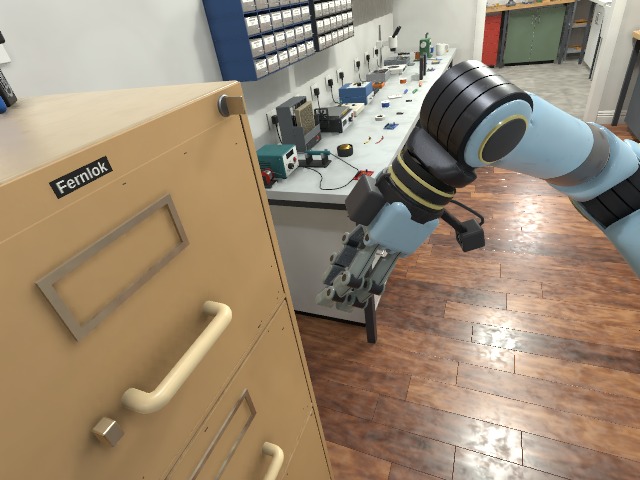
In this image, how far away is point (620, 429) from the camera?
1307 mm

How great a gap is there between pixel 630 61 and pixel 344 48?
260.9 cm

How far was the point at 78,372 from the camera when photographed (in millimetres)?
294

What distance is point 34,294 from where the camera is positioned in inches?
10.17

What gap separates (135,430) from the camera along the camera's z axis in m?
0.352

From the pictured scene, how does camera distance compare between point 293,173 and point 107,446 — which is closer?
point 107,446

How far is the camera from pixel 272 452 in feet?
1.911

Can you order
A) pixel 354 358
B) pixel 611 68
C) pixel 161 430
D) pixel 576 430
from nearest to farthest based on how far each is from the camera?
pixel 161 430 → pixel 576 430 → pixel 354 358 → pixel 611 68

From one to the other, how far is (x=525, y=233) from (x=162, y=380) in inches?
96.02

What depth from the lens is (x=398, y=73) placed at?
2.986 metres

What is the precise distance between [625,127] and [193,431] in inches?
176.21

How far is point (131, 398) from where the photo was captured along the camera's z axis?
33.1cm

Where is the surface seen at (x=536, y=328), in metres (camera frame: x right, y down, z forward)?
(1.000, 0.409, 1.716)

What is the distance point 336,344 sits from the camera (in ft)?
5.902

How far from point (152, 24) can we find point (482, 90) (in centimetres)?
123.8

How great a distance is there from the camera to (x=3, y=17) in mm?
813

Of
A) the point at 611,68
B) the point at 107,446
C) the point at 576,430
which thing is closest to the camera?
the point at 107,446

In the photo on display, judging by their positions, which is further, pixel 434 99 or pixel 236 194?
pixel 236 194

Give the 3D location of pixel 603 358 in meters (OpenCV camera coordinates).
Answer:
(1.177, 0.492, 1.544)

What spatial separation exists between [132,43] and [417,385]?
5.256 feet

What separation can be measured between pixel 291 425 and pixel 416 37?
13.450 ft

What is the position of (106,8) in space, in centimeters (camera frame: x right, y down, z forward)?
(-58.8, -63.8, 102.4)

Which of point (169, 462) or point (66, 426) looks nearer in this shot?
point (66, 426)
